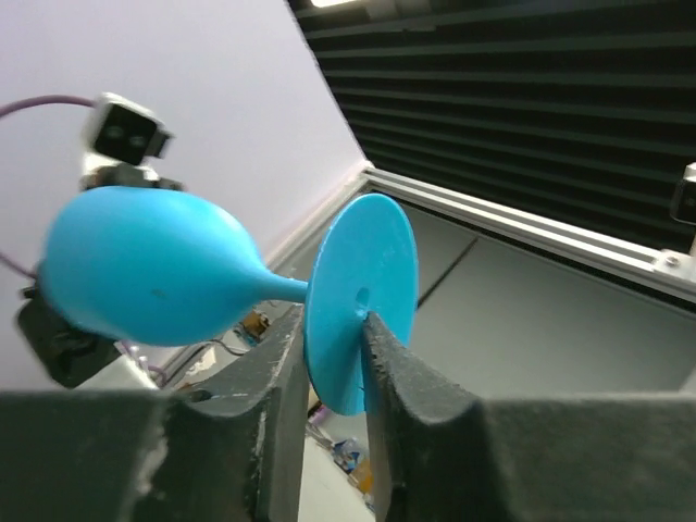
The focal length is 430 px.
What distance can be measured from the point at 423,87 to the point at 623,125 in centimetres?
115.0

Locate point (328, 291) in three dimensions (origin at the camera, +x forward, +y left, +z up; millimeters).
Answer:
(129, 3, -8)

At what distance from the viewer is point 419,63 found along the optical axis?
2.449m

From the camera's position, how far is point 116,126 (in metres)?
0.314

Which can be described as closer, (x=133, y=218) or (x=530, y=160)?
(x=133, y=218)

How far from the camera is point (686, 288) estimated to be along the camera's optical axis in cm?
42.8

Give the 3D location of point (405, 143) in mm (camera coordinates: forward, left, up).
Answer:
(3156, -482, 898)

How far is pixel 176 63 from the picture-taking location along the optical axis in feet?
2.016

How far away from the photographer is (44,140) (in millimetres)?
567

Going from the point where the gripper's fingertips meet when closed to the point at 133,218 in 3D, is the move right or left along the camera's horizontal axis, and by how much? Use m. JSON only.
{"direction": "left", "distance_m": 0.090}

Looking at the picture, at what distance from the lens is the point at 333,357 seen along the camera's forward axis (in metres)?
0.130

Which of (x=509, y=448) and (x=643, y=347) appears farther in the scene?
(x=643, y=347)

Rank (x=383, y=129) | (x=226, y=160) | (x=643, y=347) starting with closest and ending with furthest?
(x=226, y=160) < (x=643, y=347) < (x=383, y=129)

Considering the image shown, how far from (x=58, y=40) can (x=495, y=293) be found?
286.7 centimetres

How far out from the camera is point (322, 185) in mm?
847

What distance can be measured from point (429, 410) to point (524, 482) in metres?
0.038

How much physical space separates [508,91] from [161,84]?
1961 millimetres

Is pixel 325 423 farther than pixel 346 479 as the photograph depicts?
Yes

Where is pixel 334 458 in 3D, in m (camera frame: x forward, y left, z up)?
(2.695, 0.036, -1.232)

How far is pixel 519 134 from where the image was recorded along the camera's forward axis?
2291mm

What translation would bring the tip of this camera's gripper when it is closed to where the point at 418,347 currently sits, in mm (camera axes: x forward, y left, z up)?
(2823, -546, -561)

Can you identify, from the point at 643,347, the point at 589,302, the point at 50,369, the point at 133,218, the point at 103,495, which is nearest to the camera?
the point at 103,495

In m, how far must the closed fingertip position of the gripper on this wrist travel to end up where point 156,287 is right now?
0.086

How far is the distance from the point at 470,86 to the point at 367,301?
245.6 cm

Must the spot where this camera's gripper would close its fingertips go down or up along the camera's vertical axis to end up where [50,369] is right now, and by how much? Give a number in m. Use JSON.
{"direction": "down", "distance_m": 0.071}

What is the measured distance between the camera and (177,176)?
684mm

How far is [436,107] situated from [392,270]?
107.15 inches
